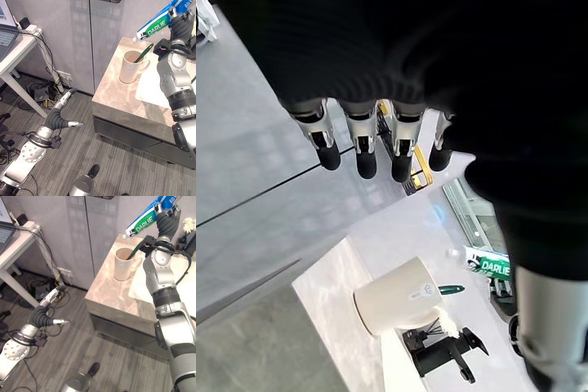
Prompt: Does the spot at (x=572, y=346) fall at a range of less than 20 centimetres from the camera?
Response: yes

Prompt: Which lies at the greater depth: the spot at (x=568, y=327) or the spot at (x=473, y=222)?
Response: spot at (x=473, y=222)

Prompt: Compute the depth of the spot at (x=305, y=87) in camera coordinates. Give it in cm. Digits only.
Response: 10.2

Prompt: Distance of the spot at (x=230, y=346) from camera < 10 centimetres?
Response: no

Prompt: What depth would a depth sensor at the camera report for the spot at (x=329, y=78)? Give it in cm. Digits only.
Response: 9.6

